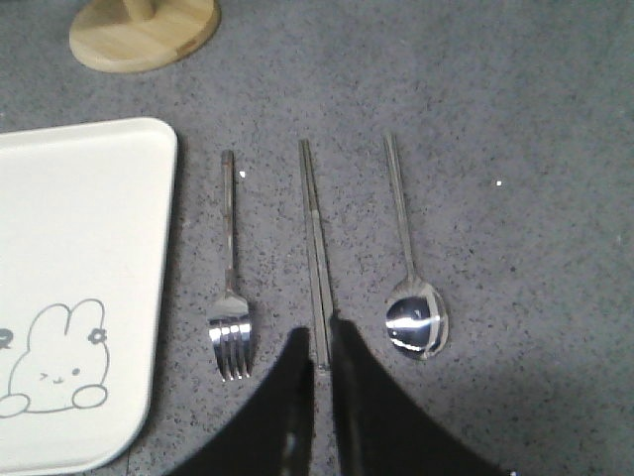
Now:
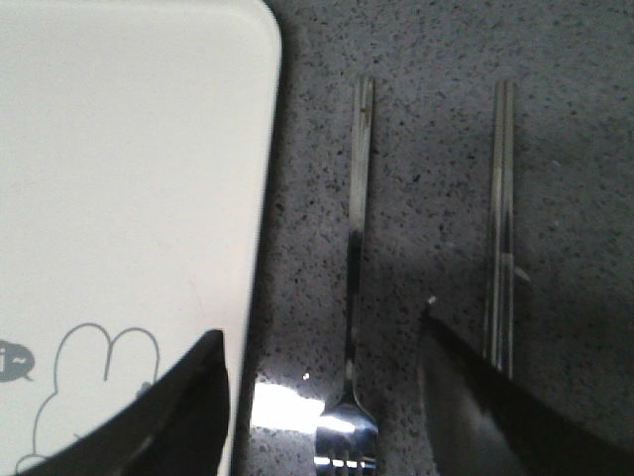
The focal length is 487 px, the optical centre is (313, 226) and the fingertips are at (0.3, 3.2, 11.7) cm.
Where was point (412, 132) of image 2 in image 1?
[257, 170]
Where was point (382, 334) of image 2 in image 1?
[251, 268]
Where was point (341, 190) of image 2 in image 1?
[219, 204]
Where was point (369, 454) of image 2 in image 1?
[246, 318]
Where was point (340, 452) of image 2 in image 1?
[225, 322]
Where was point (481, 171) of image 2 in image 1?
[297, 180]
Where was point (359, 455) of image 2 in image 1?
[238, 320]
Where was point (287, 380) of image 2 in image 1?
[192, 307]
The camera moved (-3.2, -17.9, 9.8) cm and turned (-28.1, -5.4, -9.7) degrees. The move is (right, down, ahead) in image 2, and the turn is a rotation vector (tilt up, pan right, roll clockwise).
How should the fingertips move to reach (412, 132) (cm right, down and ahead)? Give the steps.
In image 1: (257, 170)
Lens distortion: small
Corrected for the turn = (257, 170) rotated by (28.1, 5.4, 9.7) degrees = (333, -115)
Disparity in y = -115 − 132 = -247 px
Pixels from centre = -115 − 226 = -341 px
Depth = (focal length × move down − pixels from centre × move ahead) / disparity = (487 × (-17.9) − (-341) × 9.8) / (-247) = (-8717.3 − (-3341.8)) / (-247) = -5375.5 / (-247) = 21.8 cm
Right of the camera = (x − centre x) × depth / focal length = (412 − 313) × 21.8 / 487 = 4.4 cm
Down from the camera = (y − centre y) × depth / focal length = (132 − 226) × 21.8 / 487 = -4.2 cm
From the fingertips = (right, down, depth) − fingertips = (4.4, -4.2, 21.8) − (0.3, 3.2, 11.7) = (4.1, -7.4, 10.1) cm
Between the fingers? no
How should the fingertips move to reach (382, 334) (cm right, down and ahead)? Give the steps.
In image 1: (251, 268)
Lens distortion: small
Corrected for the turn = (251, 268) rotated by (28.1, 5.4, 9.7) degrees = (310, 11)
Disparity in y = 11 − 334 = -323 px
Pixels from centre = 11 − 226 = -215 px
Depth = (focal length × move down − pixels from centre × move ahead) / disparity = (487 × (-17.9) − (-215) × 9.8) / (-323) = (-8717.3 − (-2107)) / (-323) = -6610.3 / (-323) = 20.5 cm
Right of the camera = (x − centre x) × depth / focal length = (382 − 313) × 20.5 / 487 = 2.9 cm
Down from the camera = (y − centre y) × depth / focal length = (334 − 226) × 20.5 / 487 = 4.5 cm
From the fingertips = (right, down, depth) − fingertips = (2.9, 4.5, 20.5) − (0.3, 3.2, 11.7) = (2.6, 1.3, 8.8) cm
Between the fingers? no
